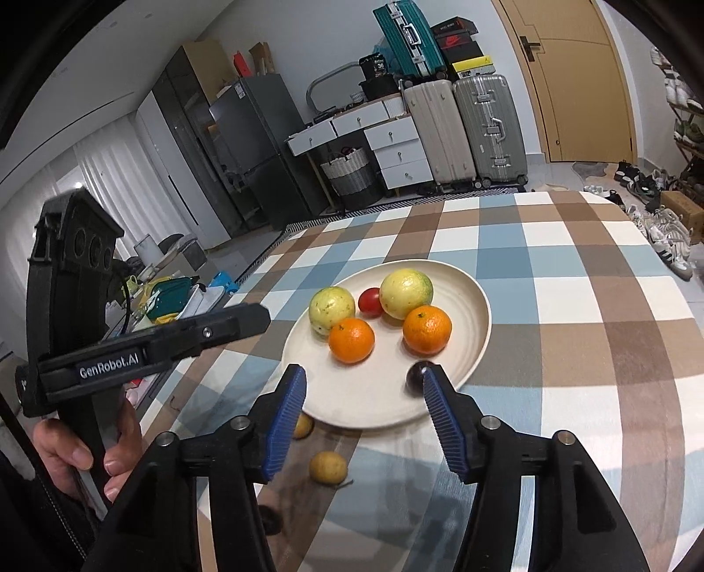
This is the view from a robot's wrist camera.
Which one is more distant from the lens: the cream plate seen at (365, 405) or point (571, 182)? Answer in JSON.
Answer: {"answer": "point (571, 182)"}
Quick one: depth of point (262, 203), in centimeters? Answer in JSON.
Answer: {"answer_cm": 227.8}
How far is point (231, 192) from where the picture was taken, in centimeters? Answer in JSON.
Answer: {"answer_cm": 243.9}
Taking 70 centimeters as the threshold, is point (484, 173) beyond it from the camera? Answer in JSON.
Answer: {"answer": true}
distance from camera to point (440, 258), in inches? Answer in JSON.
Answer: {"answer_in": 13.1}
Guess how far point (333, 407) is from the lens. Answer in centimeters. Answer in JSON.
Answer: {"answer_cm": 21.4}
